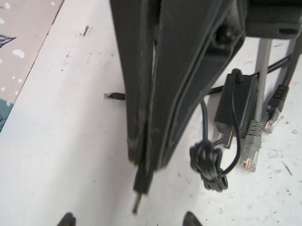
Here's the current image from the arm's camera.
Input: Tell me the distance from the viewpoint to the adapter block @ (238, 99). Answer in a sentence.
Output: The camera is 0.198 metres from the adapter block @ (238, 99).
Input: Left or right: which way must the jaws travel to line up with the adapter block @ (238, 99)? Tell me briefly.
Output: Looks like right.
